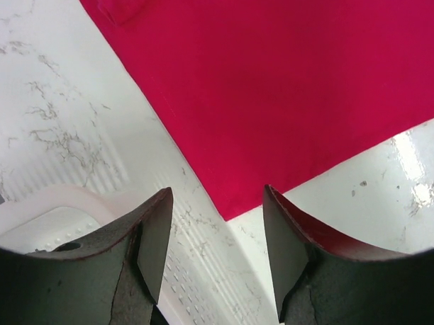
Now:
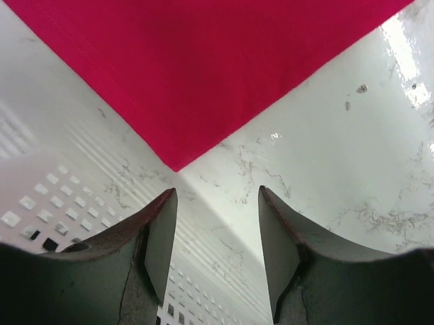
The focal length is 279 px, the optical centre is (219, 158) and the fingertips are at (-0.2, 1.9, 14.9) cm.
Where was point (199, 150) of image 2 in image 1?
[246, 207]
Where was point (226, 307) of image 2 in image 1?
out of view
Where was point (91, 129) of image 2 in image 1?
[171, 181]
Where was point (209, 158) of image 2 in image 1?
[251, 215]
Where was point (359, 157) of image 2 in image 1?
[360, 231]
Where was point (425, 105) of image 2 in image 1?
[406, 201]
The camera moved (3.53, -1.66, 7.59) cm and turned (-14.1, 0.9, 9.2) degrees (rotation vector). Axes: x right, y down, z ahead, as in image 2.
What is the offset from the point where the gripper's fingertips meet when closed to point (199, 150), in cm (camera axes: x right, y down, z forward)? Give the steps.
Match in image 1: (246, 207)
Lens distortion: small
With the camera's turn undone = (246, 207) rotated by (14.1, -0.9, -9.2) degrees = (243, 134)
Parallax in x = 243 − 199 = 44 px
Pixels from centre = 243 − 219 = 24 px
Depth = (focal length × move right − pixels from centre × move ahead) ÷ parallax = (279 × 3.53 − 24 × 7.59) ÷ 44 = (984.87 − 182.16) ÷ 44 = 802.71 ÷ 44 = 18.2 cm
Right of the camera = (x − centre x) × depth ÷ focal length = (199 − 219) × 18.2 ÷ 279 = -1.3 cm
Down from the camera = (y − centre y) × depth ÷ focal length = (150 − 158) × 18.2 ÷ 279 = -0.5 cm
Offset = (right, down, depth) − fingertips = (-1.3, -0.5, 18.2) − (-0.2, 1.9, 14.9) = (-1.1, -2.4, 3.3) cm
Is that point where the fingertips would close? no
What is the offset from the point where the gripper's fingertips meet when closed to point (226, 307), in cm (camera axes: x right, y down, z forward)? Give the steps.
Match in image 1: out of view, so can't triangulate
Depth ≈ 24.6 cm
Right of the camera ≈ 0.6 cm
Down from the camera ≈ 13.3 cm
Offset = (right, down, depth) − fingertips = (0.6, 13.3, 24.6) − (-0.2, 1.9, 14.9) = (0.8, 11.4, 9.7) cm
Is that point where the fingertips would close? no
